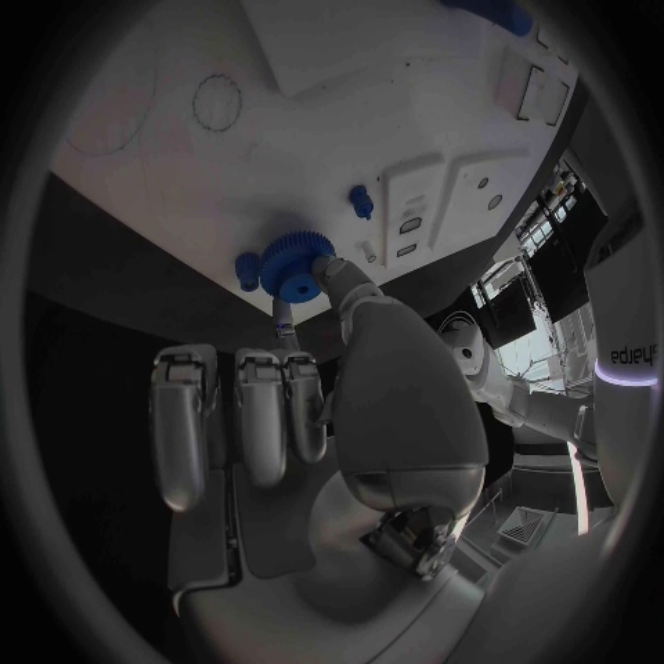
distance from camera to the spot at column 307, row 158: 9.1 cm.
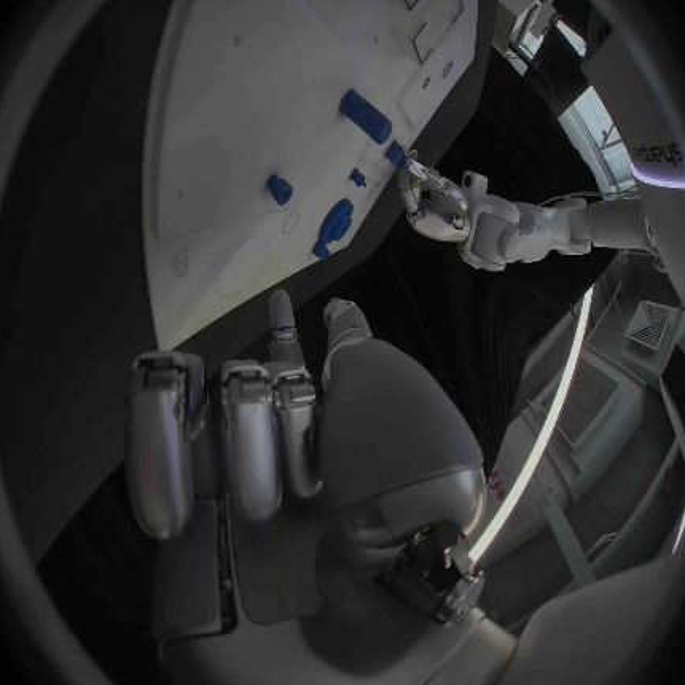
distance from camera to the blue disc located at column 335, row 223: 26.8 cm.
